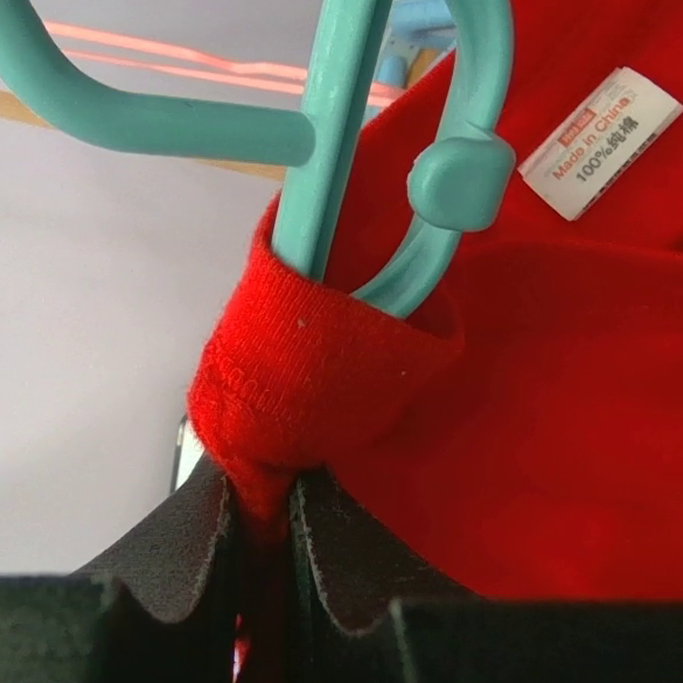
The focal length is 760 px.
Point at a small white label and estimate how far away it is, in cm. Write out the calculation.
Location: (620, 118)
Opposite edges: (542, 197), (655, 84)
Apparent span = √((655 − 542)² + (197 − 84)²) = 160 px
Physical span ≈ 3.0 cm
Distance from the camera = focal length × physical span / apparent span = 760 × 3.0 / 160 = 14.2 cm
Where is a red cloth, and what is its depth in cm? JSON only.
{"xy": [662, 419], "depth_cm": 15.5}
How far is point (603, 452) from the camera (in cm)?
15.7
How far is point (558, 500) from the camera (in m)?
0.159
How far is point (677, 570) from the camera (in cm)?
16.2
